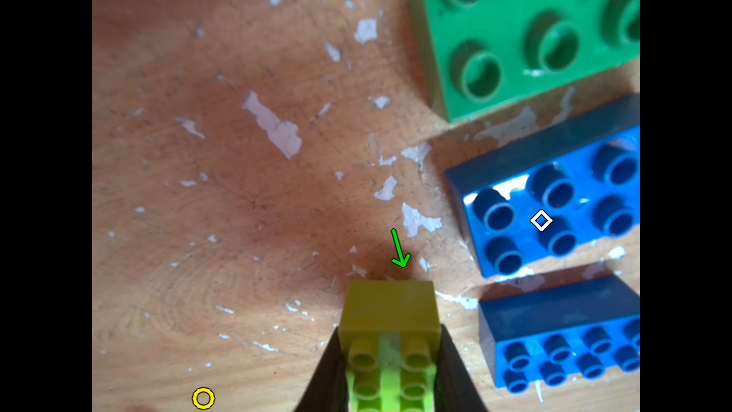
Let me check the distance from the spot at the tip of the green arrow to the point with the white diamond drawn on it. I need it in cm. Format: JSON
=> {"answer_cm": 5.2}
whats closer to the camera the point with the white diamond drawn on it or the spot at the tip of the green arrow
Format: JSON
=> {"answer": "point with the white diamond drawn on it"}
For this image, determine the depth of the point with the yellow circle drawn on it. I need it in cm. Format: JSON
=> {"answer_cm": 14.2}
